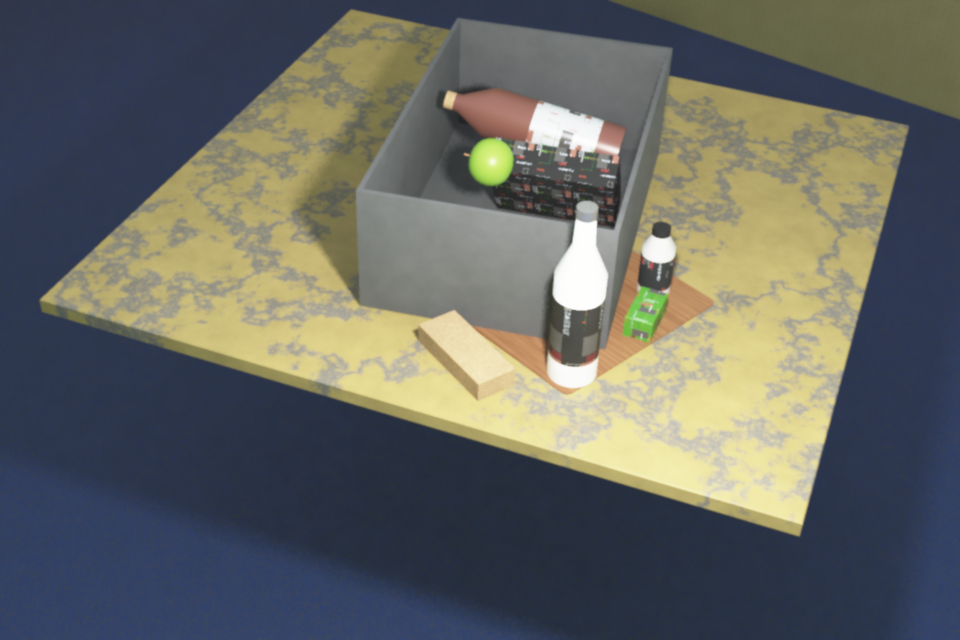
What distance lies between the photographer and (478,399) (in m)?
1.941

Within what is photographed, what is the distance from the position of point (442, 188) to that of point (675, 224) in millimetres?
423

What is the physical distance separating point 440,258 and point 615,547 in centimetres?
106.5

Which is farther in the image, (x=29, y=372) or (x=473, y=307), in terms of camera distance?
(x=29, y=372)

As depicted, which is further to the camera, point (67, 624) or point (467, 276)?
point (67, 624)

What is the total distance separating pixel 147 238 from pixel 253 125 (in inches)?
15.79

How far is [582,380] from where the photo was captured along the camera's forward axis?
6.445 feet

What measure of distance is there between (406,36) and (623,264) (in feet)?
3.233

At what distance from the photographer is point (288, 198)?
2343 mm

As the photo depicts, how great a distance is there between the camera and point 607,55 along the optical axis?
238.6cm

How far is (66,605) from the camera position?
266.4 cm

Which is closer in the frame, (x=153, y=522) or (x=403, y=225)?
(x=403, y=225)

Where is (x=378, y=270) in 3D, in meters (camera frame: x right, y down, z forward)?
(-0.159, -0.078, 2.054)

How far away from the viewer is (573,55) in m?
2.403

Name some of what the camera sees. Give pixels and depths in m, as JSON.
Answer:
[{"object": "box", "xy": [560, 182], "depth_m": 2.168}]

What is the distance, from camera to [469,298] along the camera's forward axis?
80.45 inches

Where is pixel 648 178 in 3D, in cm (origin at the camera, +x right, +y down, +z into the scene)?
(30.0, -25.2, 233.3)

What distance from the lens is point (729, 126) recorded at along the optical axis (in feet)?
8.471
